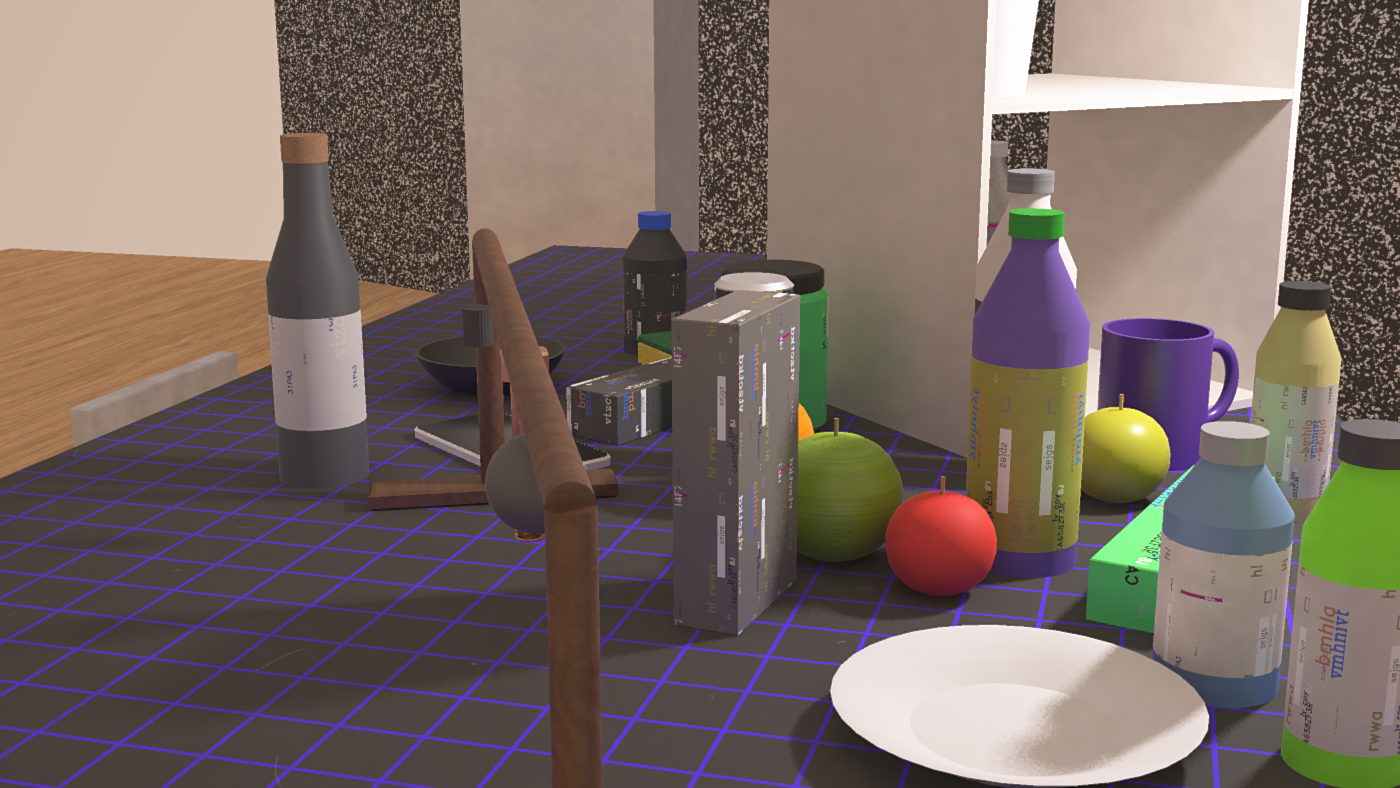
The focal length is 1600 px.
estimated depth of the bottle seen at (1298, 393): 97.6 centimetres
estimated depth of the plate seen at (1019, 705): 73.2 centimetres
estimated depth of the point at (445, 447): 114.5 centimetres
